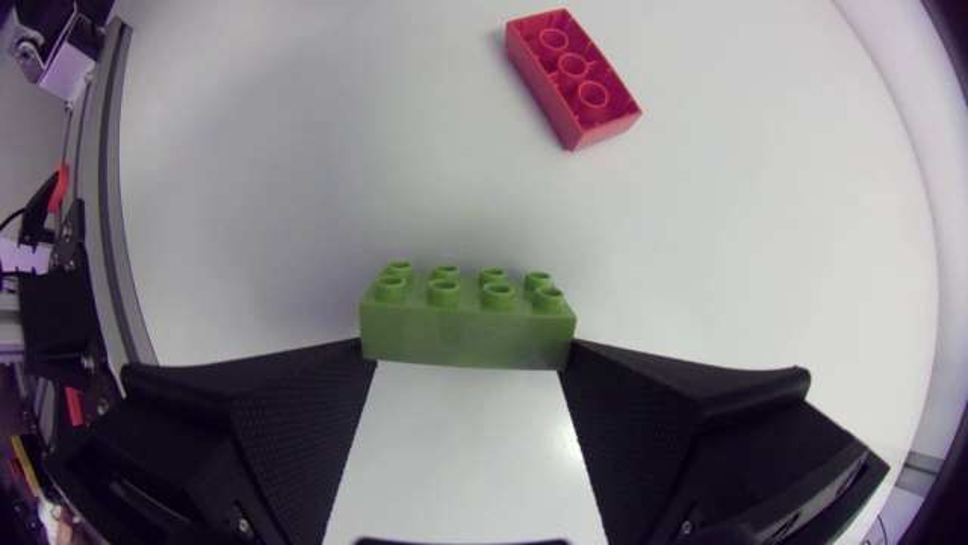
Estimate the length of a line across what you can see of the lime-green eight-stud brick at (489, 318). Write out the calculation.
Real span ≈ 6.8 cm
Opposite edges: (359, 308), (574, 325)
Apparent span = √((574 − 359)² + (325 − 308)²) = 216 px
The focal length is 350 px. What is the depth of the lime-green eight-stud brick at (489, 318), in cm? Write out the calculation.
Distance from the camera = focal length × real span ÷ apparent span = 350 × 6.8 ÷ 216 = 11.0 cm
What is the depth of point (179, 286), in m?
0.141
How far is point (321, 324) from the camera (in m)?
0.138
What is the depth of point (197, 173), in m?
0.147
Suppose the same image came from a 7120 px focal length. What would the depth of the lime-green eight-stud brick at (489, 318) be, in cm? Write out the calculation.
Distance from the camera = focal length × real span ÷ apparent span = 7120 × 6.8 ÷ 216 = 224.1 cm
